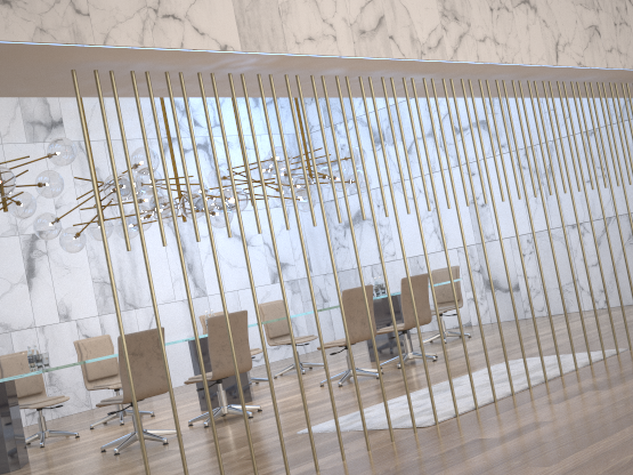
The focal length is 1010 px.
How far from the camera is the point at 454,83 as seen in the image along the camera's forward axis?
27.2ft

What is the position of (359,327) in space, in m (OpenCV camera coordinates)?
(0.46, 0.96, 10.79)

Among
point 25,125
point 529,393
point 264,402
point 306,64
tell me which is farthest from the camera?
point 25,125

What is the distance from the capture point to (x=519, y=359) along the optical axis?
9.87 metres

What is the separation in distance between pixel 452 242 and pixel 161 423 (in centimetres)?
698

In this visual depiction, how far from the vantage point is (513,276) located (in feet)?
50.2

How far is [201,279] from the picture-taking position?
15613 millimetres

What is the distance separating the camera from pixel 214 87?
6010 mm

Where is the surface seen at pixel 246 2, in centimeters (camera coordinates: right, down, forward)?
(-41, -137, 594)

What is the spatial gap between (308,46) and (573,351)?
3.67 meters

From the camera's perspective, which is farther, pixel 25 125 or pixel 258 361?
pixel 258 361

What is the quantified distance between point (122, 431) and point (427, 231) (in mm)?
7369

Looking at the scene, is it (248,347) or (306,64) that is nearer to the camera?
(306,64)

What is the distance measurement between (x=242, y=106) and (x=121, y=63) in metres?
11.3

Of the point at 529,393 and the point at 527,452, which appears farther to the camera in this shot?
the point at 529,393

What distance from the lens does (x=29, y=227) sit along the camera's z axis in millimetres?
13661

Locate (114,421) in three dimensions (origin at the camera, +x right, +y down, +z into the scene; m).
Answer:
(-2.31, 2.10, 11.51)

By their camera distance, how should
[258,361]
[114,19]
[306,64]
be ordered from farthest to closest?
[258,361] → [306,64] → [114,19]

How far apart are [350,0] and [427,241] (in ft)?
32.9

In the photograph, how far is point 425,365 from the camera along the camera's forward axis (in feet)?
22.8

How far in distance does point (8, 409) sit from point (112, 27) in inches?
189

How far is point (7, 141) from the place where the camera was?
44.8ft

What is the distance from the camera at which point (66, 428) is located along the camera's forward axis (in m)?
11.8
